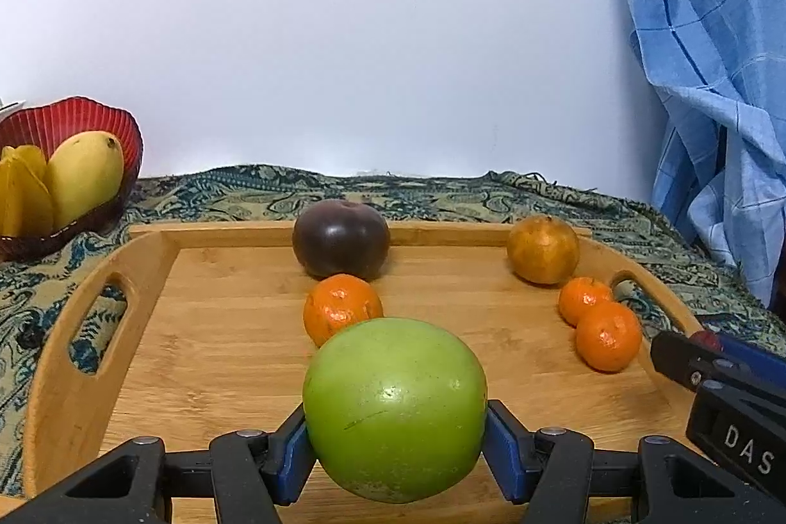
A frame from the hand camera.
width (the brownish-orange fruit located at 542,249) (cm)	5.3
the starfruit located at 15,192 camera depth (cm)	29.5
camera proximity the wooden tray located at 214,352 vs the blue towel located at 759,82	wooden tray
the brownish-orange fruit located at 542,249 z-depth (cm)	31.4
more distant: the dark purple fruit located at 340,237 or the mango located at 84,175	mango
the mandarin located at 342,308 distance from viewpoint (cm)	23.9
